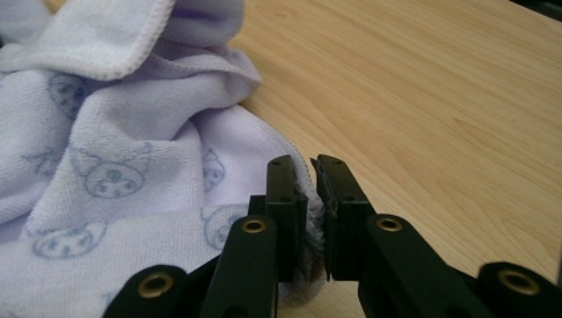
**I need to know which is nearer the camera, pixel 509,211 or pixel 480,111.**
pixel 509,211

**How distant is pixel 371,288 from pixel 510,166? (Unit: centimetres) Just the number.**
17.5

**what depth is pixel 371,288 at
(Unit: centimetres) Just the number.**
6.9

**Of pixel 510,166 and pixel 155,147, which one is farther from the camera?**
pixel 510,166

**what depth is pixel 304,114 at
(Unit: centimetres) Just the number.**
19.1

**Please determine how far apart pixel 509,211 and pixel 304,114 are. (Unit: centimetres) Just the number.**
13.6

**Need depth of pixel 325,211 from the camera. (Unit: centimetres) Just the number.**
8.6

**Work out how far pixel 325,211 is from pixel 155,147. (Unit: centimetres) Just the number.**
8.6

